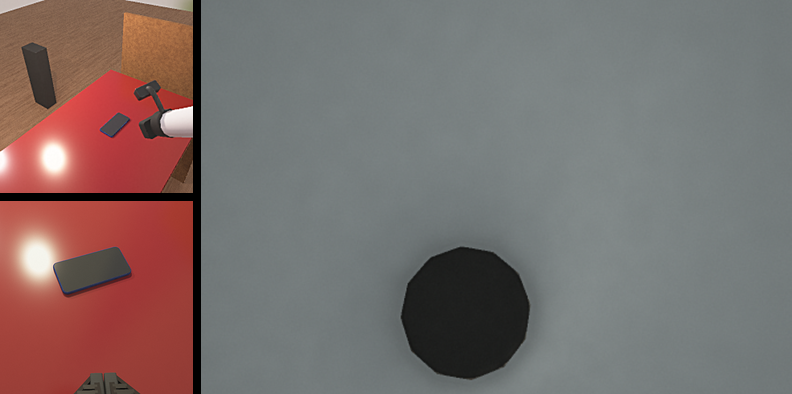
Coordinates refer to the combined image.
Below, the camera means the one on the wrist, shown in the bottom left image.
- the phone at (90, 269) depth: 16 inches.
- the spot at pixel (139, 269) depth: 17 inches.
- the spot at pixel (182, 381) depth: 14 inches.
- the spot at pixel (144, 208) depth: 20 inches.
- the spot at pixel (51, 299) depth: 15 inches.
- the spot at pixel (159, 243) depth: 18 inches.
